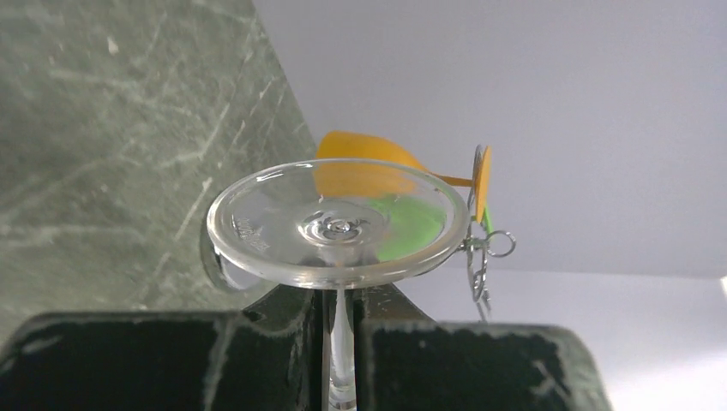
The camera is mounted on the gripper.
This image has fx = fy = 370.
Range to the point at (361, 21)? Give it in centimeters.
Approximately 55.7 centimeters.
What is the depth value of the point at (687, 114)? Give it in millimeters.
Approximately 560 millimeters.
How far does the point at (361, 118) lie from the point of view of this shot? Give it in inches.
Approximately 27.7 inches.
